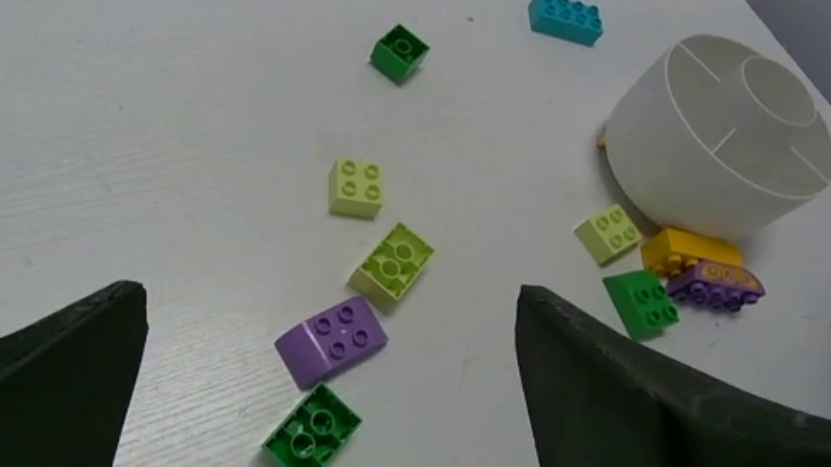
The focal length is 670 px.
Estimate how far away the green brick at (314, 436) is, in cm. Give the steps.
Physical span ≈ 3.2 cm
Edge pixels: (291, 414), (334, 455)
Span in the image = √((334 − 291)² + (455 − 414)²) = 59 px
Depth = focal length × physical span / span in the image = 670 × 3.2 / 59 = 36.3 cm
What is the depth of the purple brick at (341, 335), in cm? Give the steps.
Physical span ≈ 6.0 cm
Edge pixels: (286, 365), (376, 318)
Span in the image = √((376 − 286)² + (365 − 318)²) = 102 px
Depth = focal length × physical span / span in the image = 670 × 6.0 / 102 = 39.4 cm
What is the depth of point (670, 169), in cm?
47.9
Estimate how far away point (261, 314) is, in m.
0.398
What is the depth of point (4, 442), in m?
0.091
